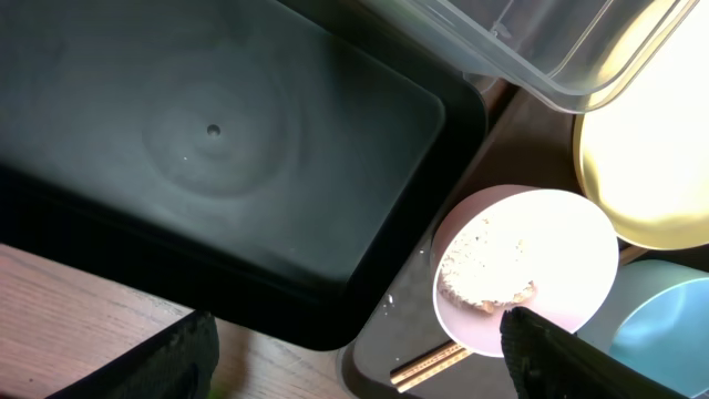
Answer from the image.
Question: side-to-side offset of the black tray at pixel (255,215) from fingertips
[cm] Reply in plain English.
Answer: Taken left-right from the claw, the black tray at pixel (255,215) is located 6.7cm left.

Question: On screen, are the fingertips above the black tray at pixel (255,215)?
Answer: No.

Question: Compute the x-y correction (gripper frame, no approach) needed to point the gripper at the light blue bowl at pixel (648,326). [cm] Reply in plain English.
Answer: Aligning the claw with the light blue bowl at pixel (648,326) in the tool frame takes 25.4cm right and 16.3cm down.

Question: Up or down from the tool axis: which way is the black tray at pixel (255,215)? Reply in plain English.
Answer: In gripper coordinates, the vertical direction toward the black tray at pixel (255,215) is down.

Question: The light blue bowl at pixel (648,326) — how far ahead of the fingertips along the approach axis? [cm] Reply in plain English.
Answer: The forward distance from the fingertips along the tool axis to the light blue bowl at pixel (648,326) is 16.0cm.

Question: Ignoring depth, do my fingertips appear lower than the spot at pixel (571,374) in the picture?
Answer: No.

